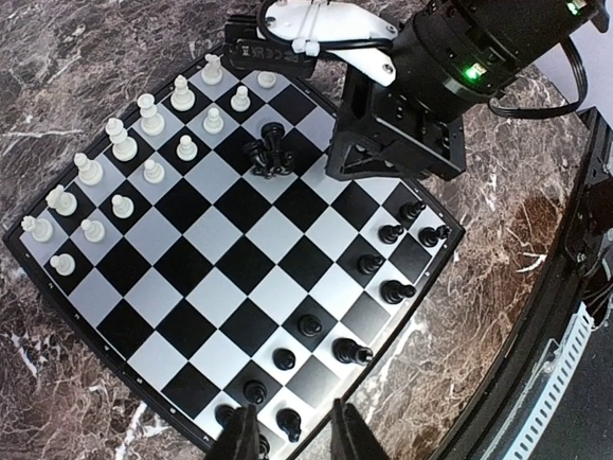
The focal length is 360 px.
Between the surface at [460, 58] and the surface at [184, 407], the one more in the foreground is the surface at [460, 58].
The distance from the camera to the surface at [200, 198] minus the distance to the surface at [412, 66] comes out to 9.6 centimetres.
Measured from the camera, the surface at [418, 16] is 15.8 centimetres away.
Between the surface at [538, 400] and the surface at [285, 432], the lens is nearest to the surface at [285, 432].
The Euclidean distance from the surface at [460, 58] to the surface at [200, 198] measures 19.7 centimetres.
